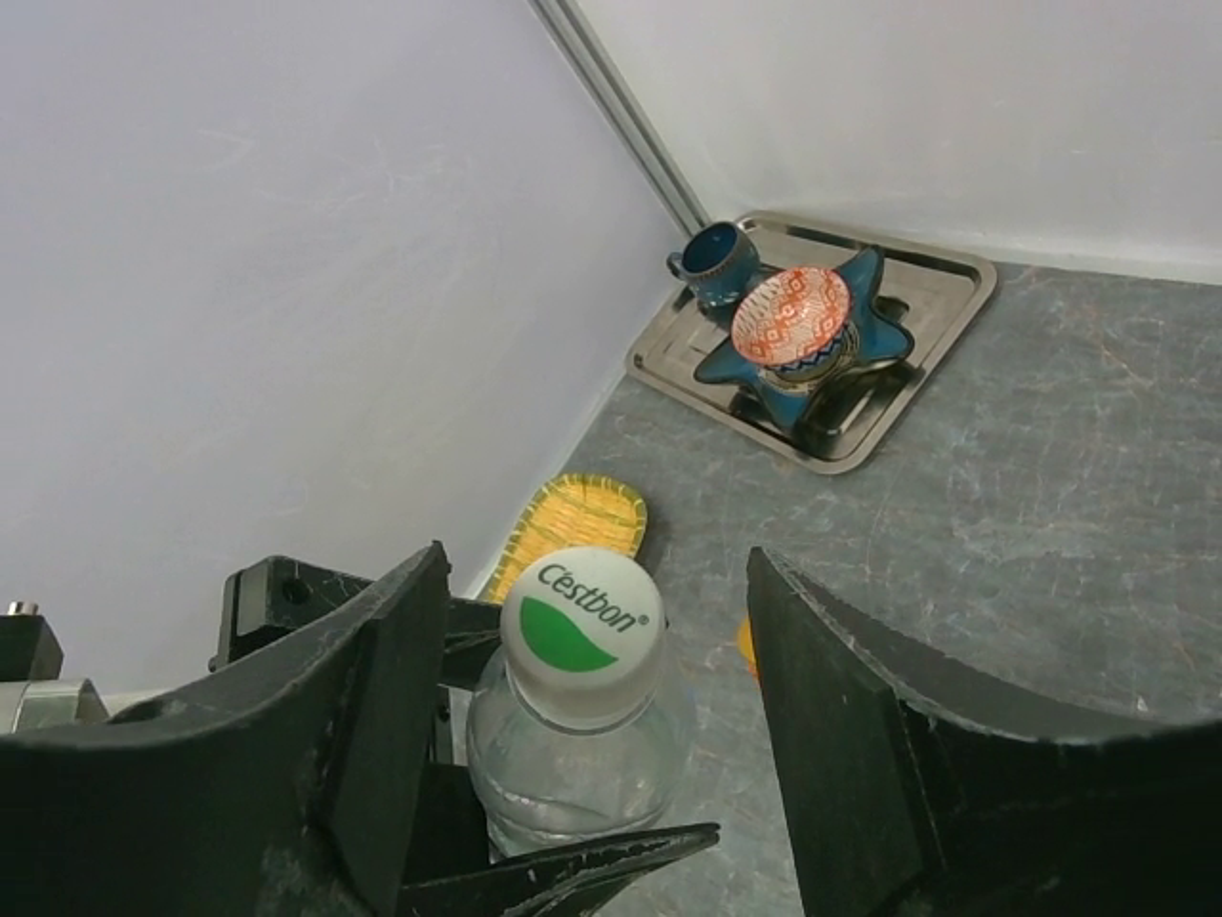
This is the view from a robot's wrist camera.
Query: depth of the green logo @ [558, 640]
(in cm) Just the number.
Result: 14.2
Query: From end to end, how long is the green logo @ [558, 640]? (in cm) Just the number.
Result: 1.8
